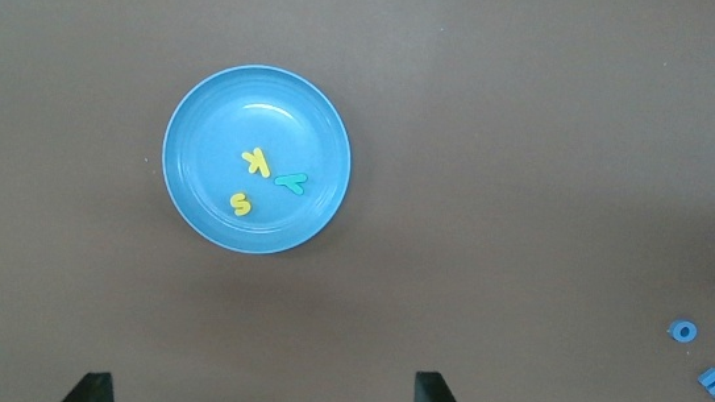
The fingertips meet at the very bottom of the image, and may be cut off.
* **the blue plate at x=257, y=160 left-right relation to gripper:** Left
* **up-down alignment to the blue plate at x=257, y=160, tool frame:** Up by 61mm
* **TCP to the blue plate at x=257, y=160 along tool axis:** 392mm
